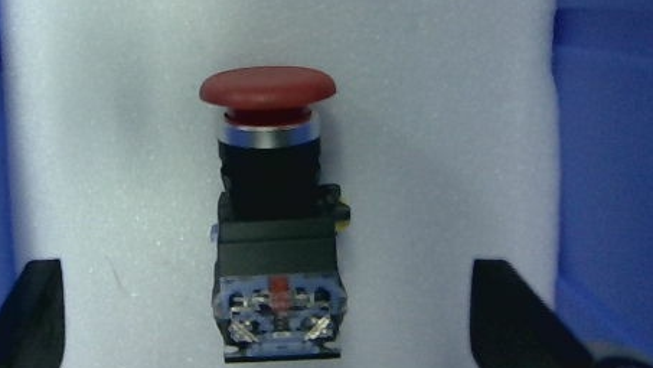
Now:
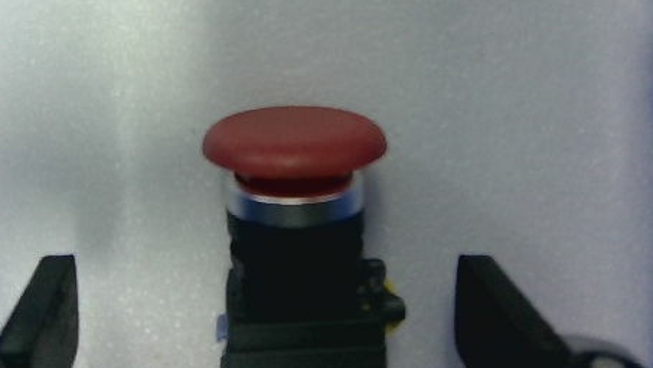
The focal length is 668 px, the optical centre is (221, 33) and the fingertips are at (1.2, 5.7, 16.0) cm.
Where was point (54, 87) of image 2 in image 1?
[86, 52]
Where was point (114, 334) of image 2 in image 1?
[132, 246]
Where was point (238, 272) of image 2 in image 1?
[227, 188]
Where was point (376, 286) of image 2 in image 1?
[332, 200]
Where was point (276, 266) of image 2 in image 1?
[253, 179]
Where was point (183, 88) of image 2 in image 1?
[185, 54]
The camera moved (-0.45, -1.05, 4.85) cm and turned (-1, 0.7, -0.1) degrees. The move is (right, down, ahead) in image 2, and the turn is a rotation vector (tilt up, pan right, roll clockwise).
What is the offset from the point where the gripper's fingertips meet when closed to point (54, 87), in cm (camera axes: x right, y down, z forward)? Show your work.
Same point in image 1: (86, 52)
Lens distortion: small
Without the rotation = (86, 52) rotated by (1, -0.7, 0.1) degrees = (78, 40)
Disparity in y = 40 - 87 = -47 px
Pixels from centre = 40 - 33 = 7 px
Depth = (focal length · move down - pixels from centre · move ahead) / disparity = (668 · (-1.05) - 7 · 4.85) / (-47) = (-701.4 - 33.95) / (-47) = -735.35 / (-47) = 15.6 cm
Right of the camera = (x - centre x) · depth / focal length = (54 - 221) · 15.6 / 668 = -3.9 cm
Down from the camera = (y - centre y) · depth / focal length = (87 - 33) · 15.6 / 668 = 1.3 cm
Offset = (right, down, depth) - fingertips = (-3.9, 1.3, 15.6) - (1.2, 5.7, 16.0) = (-5.1, -4.4, -0.4) cm
Would closing now pinch that exact spot? no
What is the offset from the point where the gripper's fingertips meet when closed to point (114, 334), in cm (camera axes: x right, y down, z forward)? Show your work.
Same point in image 1: (132, 246)
Lens distortion: small
Without the rotation = (132, 246) rotated by (1, -0.7, 0.1) degrees = (124, 233)
Disparity in y = 233 - 334 = -101 px
Pixels from centre = 233 - 33 = 200 px
Depth = (focal length · move down - pixels from centre · move ahead) / disparity = (668 · (-1.05) - 200 · 4.85) / (-101) = (-701.4 - 970) / (-101) = -1671.4 / (-101) = 16.5 cm
Right of the camera = (x - centre x) · depth / focal length = (114 - 221) · 16.5 / 668 = -2.6 cm
Down from the camera = (y - centre y) · depth / focal length = (334 - 33) · 16.5 / 668 = 7.4 cm
Offset = (right, down, depth) - fingertips = (-2.6, 7.4, 16.5) - (1.2, 5.7, 16.0) = (-3.8, 1.7, 0.5) cm
Would closing now pinch that exact spot? maybe
